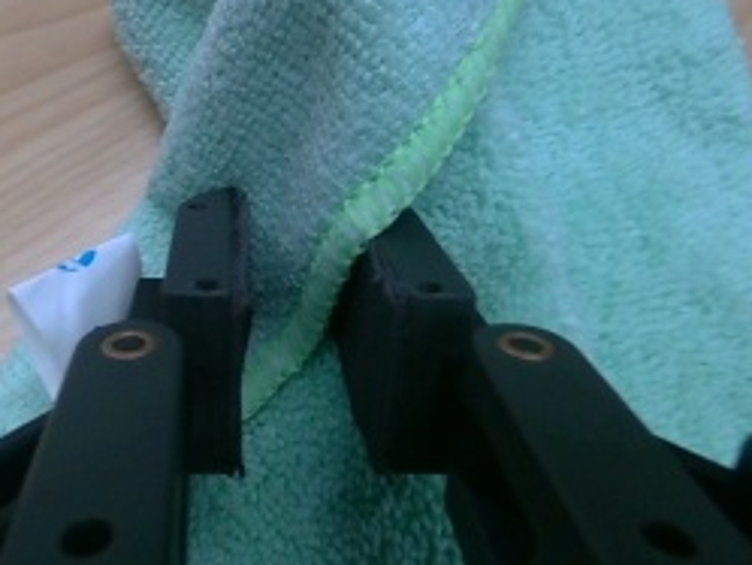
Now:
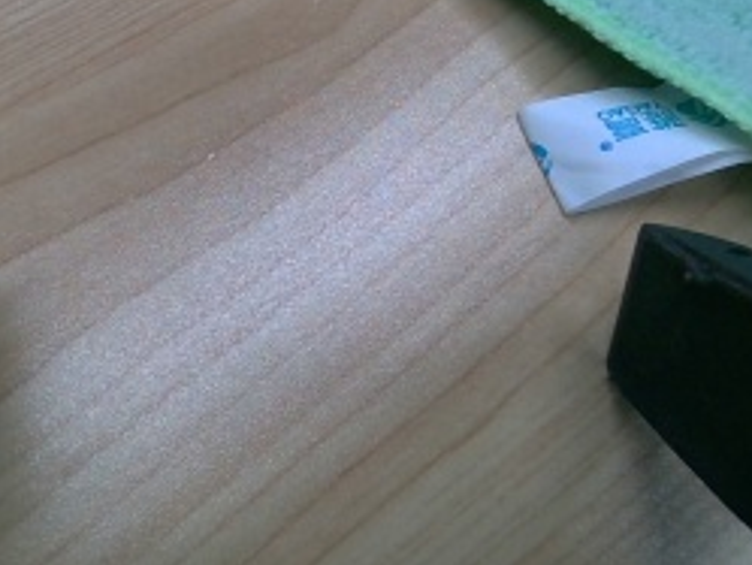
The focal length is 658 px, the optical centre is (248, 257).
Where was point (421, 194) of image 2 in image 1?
out of view
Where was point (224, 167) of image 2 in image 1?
out of view
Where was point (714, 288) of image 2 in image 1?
on the gripper
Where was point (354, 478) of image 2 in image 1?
out of view
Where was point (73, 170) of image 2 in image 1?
out of view
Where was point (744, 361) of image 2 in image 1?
on the gripper
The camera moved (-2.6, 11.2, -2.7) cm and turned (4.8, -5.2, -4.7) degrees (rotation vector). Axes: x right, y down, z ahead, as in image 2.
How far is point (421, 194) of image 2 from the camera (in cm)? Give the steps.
Match in image 1: out of view, so can't triangulate
Depth by eye ≈ 10.8 cm
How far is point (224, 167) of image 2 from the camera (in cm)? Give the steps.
Match in image 1: out of view, so can't triangulate
Depth by eye ≈ 10.9 cm
